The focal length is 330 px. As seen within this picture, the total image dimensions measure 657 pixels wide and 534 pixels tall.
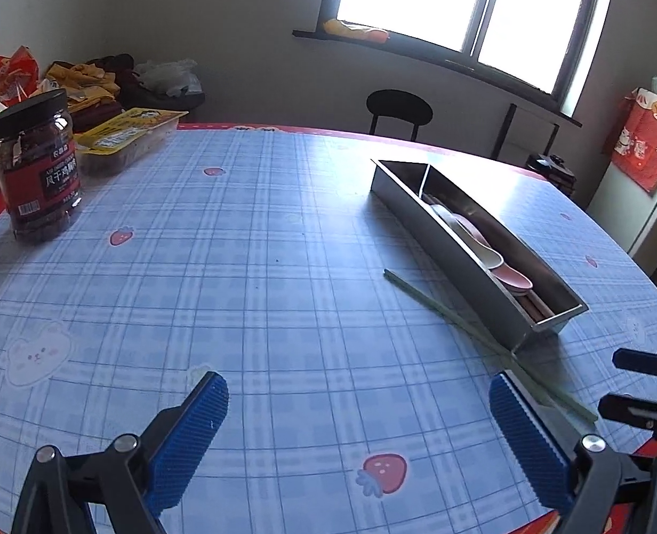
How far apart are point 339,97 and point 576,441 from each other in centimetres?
134.7

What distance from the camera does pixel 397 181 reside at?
346mm

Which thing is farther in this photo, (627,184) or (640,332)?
(627,184)

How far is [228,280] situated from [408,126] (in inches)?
48.87

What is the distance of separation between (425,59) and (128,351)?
1406mm

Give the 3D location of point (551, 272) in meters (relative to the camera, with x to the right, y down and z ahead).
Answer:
(0.211, 0.003, 0.262)

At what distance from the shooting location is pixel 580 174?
1.533 meters

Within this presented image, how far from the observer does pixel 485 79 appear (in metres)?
1.187

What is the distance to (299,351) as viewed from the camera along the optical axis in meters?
0.208

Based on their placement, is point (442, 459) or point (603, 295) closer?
point (442, 459)

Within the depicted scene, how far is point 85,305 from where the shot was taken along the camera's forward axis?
0.202 m

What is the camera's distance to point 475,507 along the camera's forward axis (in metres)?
0.134

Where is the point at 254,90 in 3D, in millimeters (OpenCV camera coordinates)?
(-297, -682, 1122)

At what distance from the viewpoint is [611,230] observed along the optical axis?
1.366 metres

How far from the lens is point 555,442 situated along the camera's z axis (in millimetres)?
59

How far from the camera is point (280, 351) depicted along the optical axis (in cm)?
20.6

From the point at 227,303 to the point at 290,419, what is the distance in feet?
0.324

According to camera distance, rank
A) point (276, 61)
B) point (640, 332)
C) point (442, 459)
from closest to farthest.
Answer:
point (442, 459) < point (640, 332) < point (276, 61)

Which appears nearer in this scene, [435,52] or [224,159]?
[224,159]

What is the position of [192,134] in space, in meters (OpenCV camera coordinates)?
(-0.237, -0.228, 0.499)

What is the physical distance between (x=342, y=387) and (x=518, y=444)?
0.128 metres

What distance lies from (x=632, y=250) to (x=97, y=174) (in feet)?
7.026

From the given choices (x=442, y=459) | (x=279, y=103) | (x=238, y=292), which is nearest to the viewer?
(x=442, y=459)
